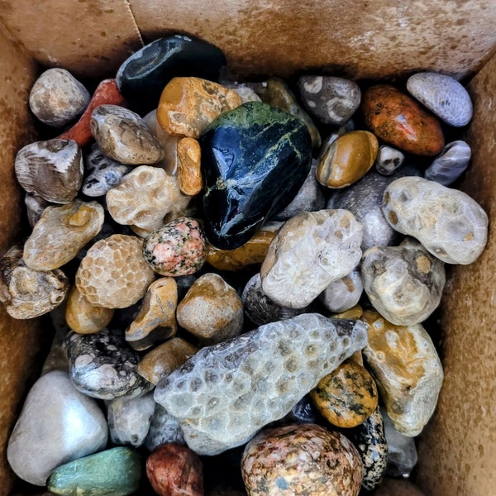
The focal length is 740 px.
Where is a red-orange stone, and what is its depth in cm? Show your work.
Position in the image: (401, 121)
Opposite edges: (364, 94), (441, 150)
Span in pixels = sqrt((441 - 364)^2 + (150 - 94)^2) = 95 px
Real span: about 4.2 cm
Distance from the camera = focal length * real span / span in pixels = 740 * 4.2 / 95 = 32.7 cm
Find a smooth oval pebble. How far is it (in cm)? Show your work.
Position in the image: (437, 218)
Opposite edges: (386, 188), (484, 246)
Span in pixels = sqrt((484 - 386)^2 + (246 - 188)^2) = 114 px
Real span: about 4.7 cm
Distance from the camera = focal length * real span / span in pixels = 740 * 4.7 / 114 = 30.5 cm
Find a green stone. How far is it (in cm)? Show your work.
Position in the image: (98, 474)
Opposite edges: (46, 484), (140, 467)
Span in pixels = sqrt((140 - 46)^2 + (484 - 467)^2) = 96 px
Real span: about 3.9 cm
Distance from the camera = focal length * real span / span in pixels = 740 * 3.9 / 96 = 30.1 cm
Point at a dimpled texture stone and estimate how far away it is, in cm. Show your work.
Position in the image: (257, 374)
Opposite edges: (173, 414), (364, 326)
Span in pixels = sqrt((364 - 173)^2 + (414 - 326)^2) = 210 px
Real span: about 8.3 cm
Distance from the camera = focal length * real span / span in pixels = 740 * 8.3 / 210 = 29.2 cm
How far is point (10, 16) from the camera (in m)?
0.309
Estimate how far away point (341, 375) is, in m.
0.304
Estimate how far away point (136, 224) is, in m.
0.314
